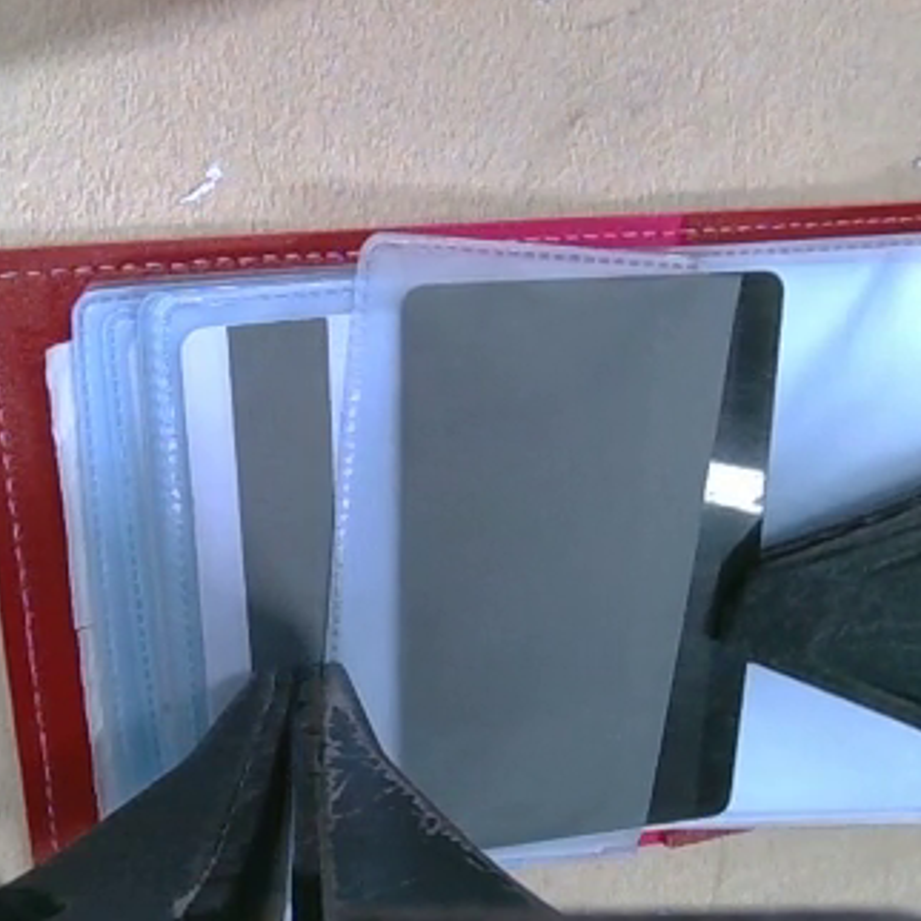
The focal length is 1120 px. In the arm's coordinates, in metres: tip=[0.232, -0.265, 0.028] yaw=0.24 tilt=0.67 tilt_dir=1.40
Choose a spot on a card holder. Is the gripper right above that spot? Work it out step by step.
Card holder: at (15, 550)
Where the gripper would land: (266, 647)
Offset right in the image ≈ -0.035 m
Offset up in the image ≈ 0.018 m
Image right, in the arm's axes = (cos(yaw), sin(yaw)) = (cos(0.24), sin(0.24)) = (0.971, 0.238)
Image up, in the arm's axes = (-sin(yaw), cos(yaw)) = (-0.238, 0.971)
Move = offset right * image right + offset up * image up = -0.035 * (0.971, 0.238) + 0.018 * (-0.238, 0.971) = (-0.038, 0.009) m
Goal = tip + move = (0.232, -0.265) + (-0.038, 0.009) = (0.194, -0.256) m
Distance to move = sqrt((-0.038)^2 + 0.009^2) = 0.039 m
Lined up (within 0.02 m)? 0.039 >= 0.02, so no
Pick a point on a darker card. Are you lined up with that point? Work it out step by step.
Darker card: at (278, 464)
Where the gripper would land: (266, 647)
Offset right in the image ≈ -0.002 m
Offset up in the image ≈ 0.029 m
Image right, in the arm's axes = (cos(yaw), sin(yaw)) = (cos(0.24), sin(0.24)) = (0.971, 0.238)
Image up, in the arm's axes = (-sin(yaw), cos(yaw)) = (-0.238, 0.971)
Move = offset right * image right + offset up * image up = -0.002 * (0.971, 0.238) + 0.029 * (-0.238, 0.971) = (-0.009, 0.028) m
Goal = tip + move = (0.232, -0.265) + (-0.009, 0.028) = (0.223, -0.237) m
Distance to move = sqrt((-0.009)^2 + 0.028^2) = 0.029 m
Lined up (within 0.02 m)? 0.029 >= 0.02, so no
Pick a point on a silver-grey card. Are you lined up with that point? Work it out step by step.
Silver-grey card: at (544, 550)
Where the gripper would land: (266, 647)
Offset right in the image ≈ 0.037 m
Offset up in the image ≈ 0.015 m
Image right, in the arm's axes = (cos(yaw), sin(yaw)) = (cos(0.24), sin(0.24)) = (0.971, 0.238)
Image up, in the arm's axes = (-sin(yaw), cos(yaw)) = (-0.238, 0.971)
Move = offset right * image right + offset up * image up = 0.037 * (0.971, 0.238) + 0.015 * (-0.238, 0.971) = (0.032, 0.023) m
Goal = tip + move = (0.232, -0.265) + (0.032, 0.023) = (0.264, -0.242) m
Distance to move = sqrt(0.032^2 + 0.023^2) = 0.039 m
Lined up (within 0.02 m)? 0.039 >= 0.02, so no
